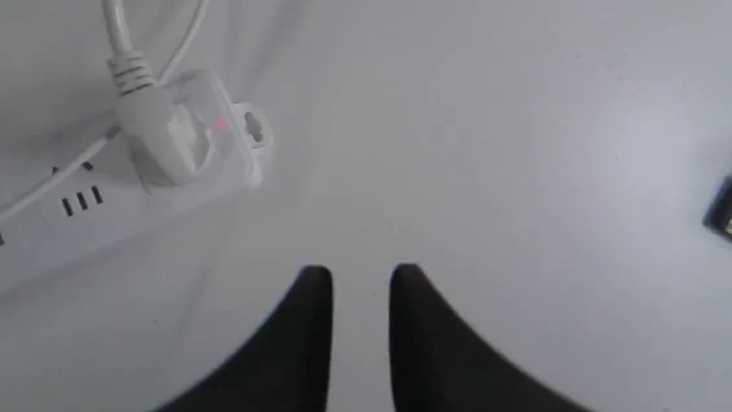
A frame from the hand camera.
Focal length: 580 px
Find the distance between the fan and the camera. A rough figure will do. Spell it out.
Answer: Not found
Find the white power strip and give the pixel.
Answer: (x=46, y=227)
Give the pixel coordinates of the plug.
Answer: (x=155, y=137)
